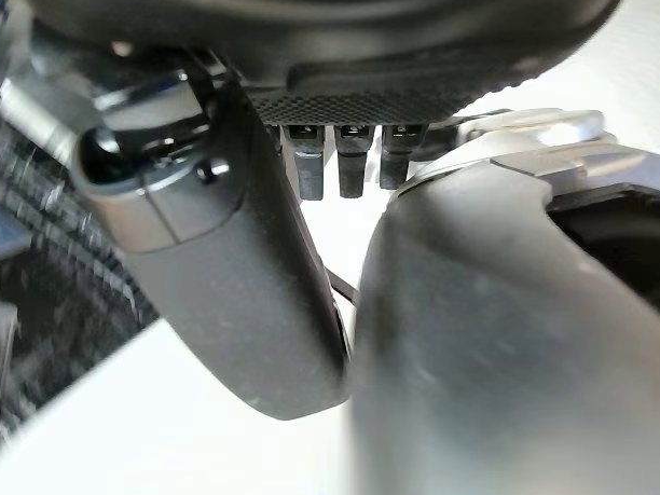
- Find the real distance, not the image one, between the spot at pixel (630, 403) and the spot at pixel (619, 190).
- approx. 5.4 cm
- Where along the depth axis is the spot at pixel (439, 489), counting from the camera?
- approx. 5.6 cm
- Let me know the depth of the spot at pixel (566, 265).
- approx. 6.5 cm
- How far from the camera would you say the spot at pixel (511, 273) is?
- approx. 6.7 cm
